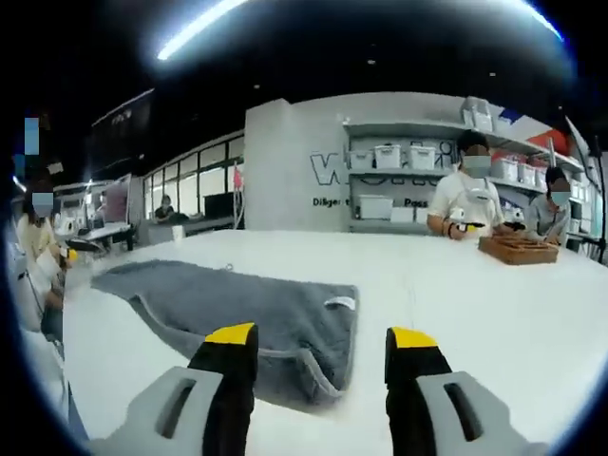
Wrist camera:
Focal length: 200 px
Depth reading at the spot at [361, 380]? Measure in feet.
0.5 feet
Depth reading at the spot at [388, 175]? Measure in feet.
8.1 feet
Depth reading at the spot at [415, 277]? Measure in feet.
1.4 feet
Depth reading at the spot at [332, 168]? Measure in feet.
9.0 feet
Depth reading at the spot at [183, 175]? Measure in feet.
14.8 feet
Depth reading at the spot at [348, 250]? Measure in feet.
2.4 feet
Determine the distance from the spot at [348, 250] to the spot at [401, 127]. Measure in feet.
6.6 feet
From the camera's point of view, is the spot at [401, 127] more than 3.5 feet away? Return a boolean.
True
